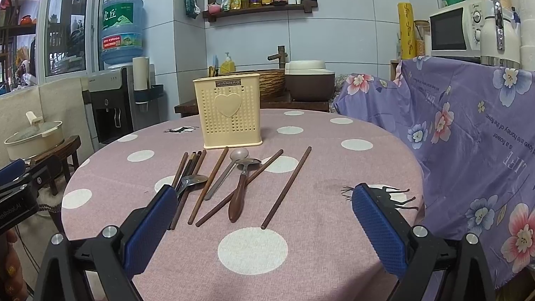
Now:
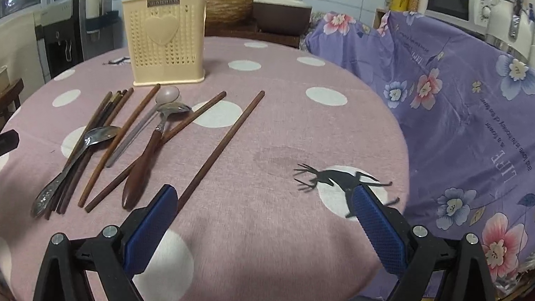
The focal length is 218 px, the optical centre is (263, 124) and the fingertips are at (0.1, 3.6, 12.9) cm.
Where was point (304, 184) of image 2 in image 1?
[349, 197]
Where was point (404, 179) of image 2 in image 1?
[418, 186]
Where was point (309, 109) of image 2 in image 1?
[345, 155]
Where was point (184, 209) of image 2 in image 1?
[274, 218]
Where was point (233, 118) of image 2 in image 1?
[293, 166]
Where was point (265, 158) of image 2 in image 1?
[321, 186]
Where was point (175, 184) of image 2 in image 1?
[264, 205]
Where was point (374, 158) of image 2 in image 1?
[395, 178]
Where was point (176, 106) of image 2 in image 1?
[250, 160]
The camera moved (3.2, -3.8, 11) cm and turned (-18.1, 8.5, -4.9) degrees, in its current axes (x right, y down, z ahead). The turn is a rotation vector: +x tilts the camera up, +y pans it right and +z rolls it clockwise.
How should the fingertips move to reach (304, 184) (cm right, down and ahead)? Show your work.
Match in image 1: (349, 197)
Lens distortion: too large to triangulate
Estimated depth ~ 19.1 cm
Right of the camera ~ 3.7 cm
Down from the camera ~ 5.5 cm
From the fingertips = (right, down, depth) - fingertips = (3.7, 5.5, 19.1) - (0.1, 3.6, 12.9) = (3.6, 1.9, 6.2) cm
Between the fingers? no
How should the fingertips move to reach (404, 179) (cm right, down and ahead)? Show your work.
Match in image 1: (418, 186)
Lens distortion: too large to triangulate
Estimated depth ~ 19.8 cm
Right of the camera ~ 15.5 cm
Down from the camera ~ 6.1 cm
From the fingertips = (right, down, depth) - fingertips = (15.5, 6.1, 19.8) - (0.1, 3.6, 12.9) = (15.4, 2.5, 6.9) cm
Between the fingers? no
